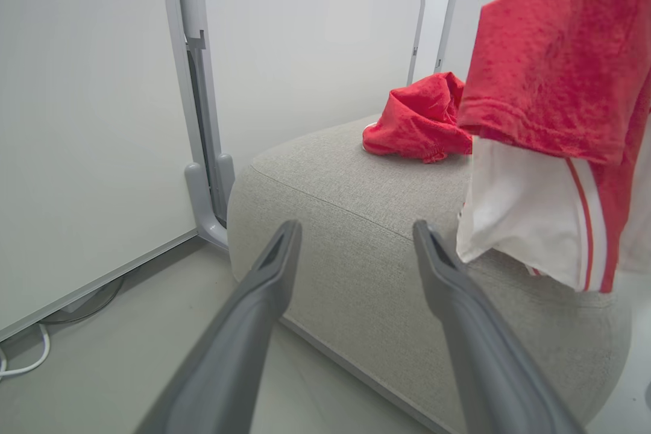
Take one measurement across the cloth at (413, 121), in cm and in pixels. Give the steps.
Actual size: about 9.9 cm
Edges: (409, 86), (419, 158)
Size in pixels = sqrt((419 - 409)^2 + (158 - 86)^2) = 73 px
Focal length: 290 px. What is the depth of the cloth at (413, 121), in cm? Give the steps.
Depth = focal length * actual size / size in pixels = 290 * 9.9 / 73 = 39.3 cm
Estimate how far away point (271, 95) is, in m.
0.756
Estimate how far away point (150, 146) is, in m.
0.545
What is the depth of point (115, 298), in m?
0.595
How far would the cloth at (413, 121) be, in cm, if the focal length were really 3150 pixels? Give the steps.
Depth = focal length * actual size / size in pixels = 3150 * 9.9 / 73 = 427.2 cm
